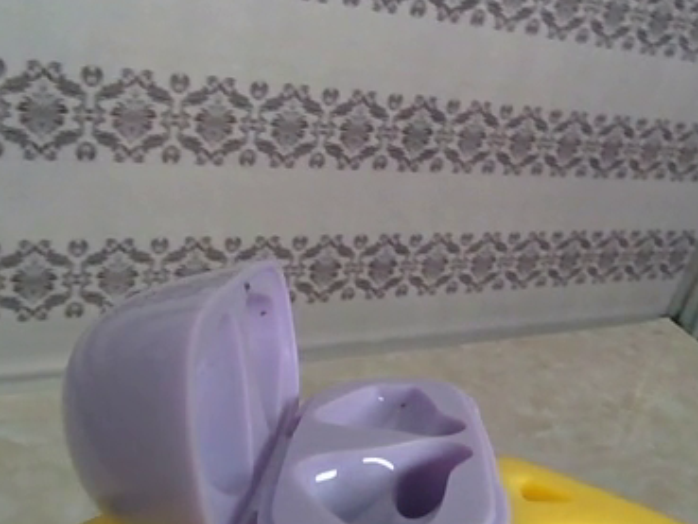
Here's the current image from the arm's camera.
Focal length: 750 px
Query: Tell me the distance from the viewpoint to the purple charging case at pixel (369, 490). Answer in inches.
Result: around 2.7 inches
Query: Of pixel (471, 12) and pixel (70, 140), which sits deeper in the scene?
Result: pixel (471, 12)
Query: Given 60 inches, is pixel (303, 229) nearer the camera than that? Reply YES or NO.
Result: YES
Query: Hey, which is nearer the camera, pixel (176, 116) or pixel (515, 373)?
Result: pixel (176, 116)
